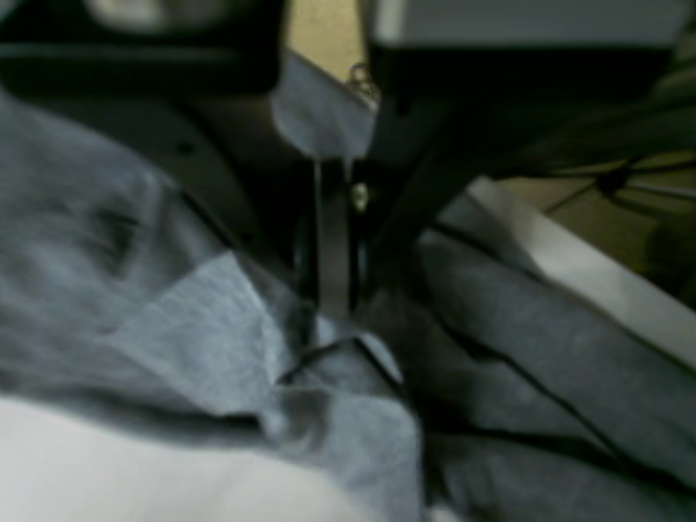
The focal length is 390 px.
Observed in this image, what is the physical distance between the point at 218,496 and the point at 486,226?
217 millimetres

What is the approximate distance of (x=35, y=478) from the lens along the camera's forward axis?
0.634 feet

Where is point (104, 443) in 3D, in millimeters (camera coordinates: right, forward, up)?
(-128, 199, -96)

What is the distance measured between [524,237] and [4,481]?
0.318 metres

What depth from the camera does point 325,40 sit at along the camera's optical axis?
0.916 meters

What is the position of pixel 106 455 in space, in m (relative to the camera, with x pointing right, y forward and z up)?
(-0.127, 0.201, -0.103)

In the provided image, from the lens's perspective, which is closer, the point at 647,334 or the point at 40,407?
the point at 40,407

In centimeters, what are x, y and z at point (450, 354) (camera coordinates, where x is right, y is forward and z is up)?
(5.8, 22.3, -5.2)

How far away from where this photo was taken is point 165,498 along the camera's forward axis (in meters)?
0.212

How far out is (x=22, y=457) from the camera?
7.52 inches

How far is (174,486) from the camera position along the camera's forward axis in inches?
8.36

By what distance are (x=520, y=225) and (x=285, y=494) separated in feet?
0.705

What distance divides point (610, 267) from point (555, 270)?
1.71 inches

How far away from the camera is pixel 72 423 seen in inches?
7.62

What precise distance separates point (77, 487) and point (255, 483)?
0.093m

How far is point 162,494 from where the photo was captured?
0.692 feet

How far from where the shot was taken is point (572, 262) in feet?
0.861

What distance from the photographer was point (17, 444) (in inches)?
7.48

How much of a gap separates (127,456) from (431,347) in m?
0.174
